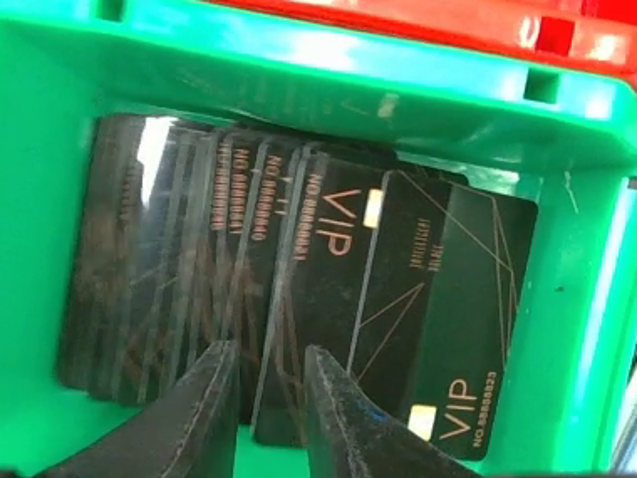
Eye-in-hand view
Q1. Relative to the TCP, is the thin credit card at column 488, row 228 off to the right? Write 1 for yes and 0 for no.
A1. 1

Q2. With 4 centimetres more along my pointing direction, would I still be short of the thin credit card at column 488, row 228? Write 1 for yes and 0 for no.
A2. 1

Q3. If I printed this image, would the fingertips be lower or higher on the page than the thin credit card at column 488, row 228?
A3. lower

